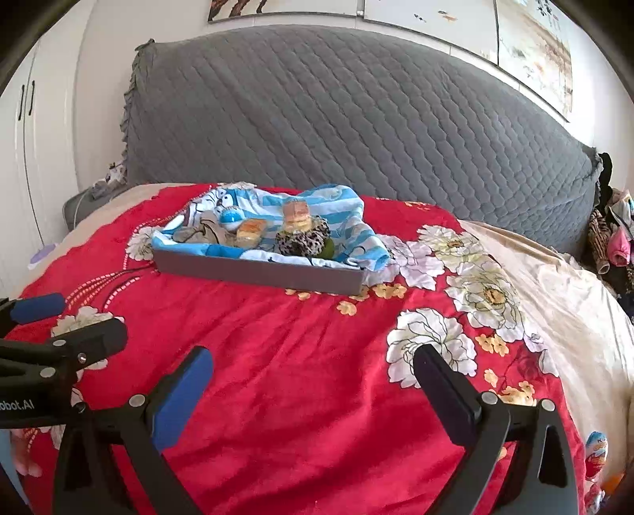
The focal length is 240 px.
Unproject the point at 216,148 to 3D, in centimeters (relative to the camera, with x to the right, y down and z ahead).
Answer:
(-29.7, -38.9, 62.2)

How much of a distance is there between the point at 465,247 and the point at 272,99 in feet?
2.056

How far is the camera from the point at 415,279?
0.313 m

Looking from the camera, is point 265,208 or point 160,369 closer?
point 160,369

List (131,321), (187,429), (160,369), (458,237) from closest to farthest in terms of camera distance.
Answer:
(187,429), (160,369), (131,321), (458,237)

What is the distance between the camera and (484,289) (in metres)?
0.302

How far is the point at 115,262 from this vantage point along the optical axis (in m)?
0.299

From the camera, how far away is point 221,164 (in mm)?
645

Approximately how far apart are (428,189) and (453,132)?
0.212 meters

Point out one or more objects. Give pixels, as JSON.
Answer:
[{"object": "blue striped cloth", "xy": [340, 229]}]

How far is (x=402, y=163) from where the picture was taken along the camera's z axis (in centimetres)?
62.1

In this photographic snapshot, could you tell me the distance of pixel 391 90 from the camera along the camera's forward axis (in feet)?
1.698

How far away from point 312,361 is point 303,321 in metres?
0.051

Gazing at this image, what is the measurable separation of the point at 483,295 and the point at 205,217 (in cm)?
43.4

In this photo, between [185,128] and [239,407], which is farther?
[185,128]

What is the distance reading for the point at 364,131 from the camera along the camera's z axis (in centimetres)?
58.7

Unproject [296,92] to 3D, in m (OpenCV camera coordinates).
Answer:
(-0.053, -0.523, 0.542)

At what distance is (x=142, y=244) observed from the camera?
0.354 m
